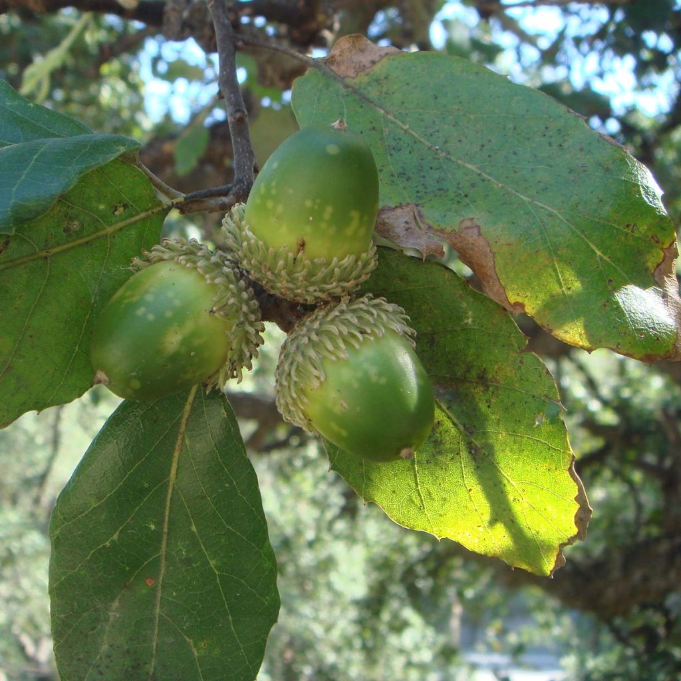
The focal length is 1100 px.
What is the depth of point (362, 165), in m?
0.15
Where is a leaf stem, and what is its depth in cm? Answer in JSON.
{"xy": [159, 183], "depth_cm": 17.2}
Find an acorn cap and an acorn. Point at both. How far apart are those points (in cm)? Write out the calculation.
Acorn cap: at (294, 265), depth ≈ 15.6 cm
Acorn: at (310, 216), depth ≈ 15.4 cm
Offset across the image ≈ 0.7 cm
Depth offset = 15.6 - 15.4 = 0.2 cm
Distance = √(offset across the image² + depth offset²) = √(0.7² + 0.2²) = 0.7 cm
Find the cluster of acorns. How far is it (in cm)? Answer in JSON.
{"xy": [298, 265], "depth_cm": 15.6}
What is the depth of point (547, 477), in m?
0.17
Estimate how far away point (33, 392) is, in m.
0.17
